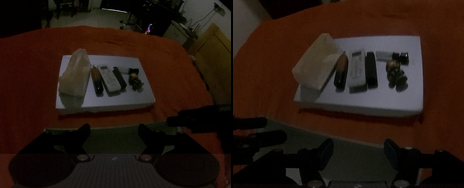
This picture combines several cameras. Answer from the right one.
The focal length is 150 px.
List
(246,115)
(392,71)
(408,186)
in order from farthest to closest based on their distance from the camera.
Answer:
1. (246,115)
2. (392,71)
3. (408,186)

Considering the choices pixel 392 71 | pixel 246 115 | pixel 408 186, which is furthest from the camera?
pixel 246 115

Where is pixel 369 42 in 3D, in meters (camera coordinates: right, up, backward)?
(0.059, 0.151, -0.409)

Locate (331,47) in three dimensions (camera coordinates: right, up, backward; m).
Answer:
(-0.054, 0.142, -0.427)

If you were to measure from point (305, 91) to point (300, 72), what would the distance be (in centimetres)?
6.9

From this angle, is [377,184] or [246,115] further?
[246,115]

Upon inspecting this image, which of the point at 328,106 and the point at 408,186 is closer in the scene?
the point at 408,186

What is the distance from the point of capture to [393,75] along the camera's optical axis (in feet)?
1.084

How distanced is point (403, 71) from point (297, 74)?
267 millimetres

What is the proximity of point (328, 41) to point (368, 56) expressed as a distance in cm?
13.3

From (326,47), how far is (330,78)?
9.8 cm

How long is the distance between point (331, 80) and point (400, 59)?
19.1 cm

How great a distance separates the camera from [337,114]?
400 mm

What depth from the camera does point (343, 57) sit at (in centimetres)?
40.5

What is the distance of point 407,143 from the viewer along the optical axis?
0.308 meters

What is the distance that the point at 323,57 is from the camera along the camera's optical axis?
0.415 meters

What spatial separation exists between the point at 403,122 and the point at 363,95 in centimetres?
11.7

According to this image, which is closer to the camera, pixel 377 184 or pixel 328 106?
pixel 377 184

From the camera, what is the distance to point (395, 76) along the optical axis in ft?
1.075

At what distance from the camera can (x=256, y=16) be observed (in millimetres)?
1161

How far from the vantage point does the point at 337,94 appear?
37.6 cm

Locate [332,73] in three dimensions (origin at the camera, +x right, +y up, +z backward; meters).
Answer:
(-0.045, 0.058, -0.409)

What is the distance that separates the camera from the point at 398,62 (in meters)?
0.343
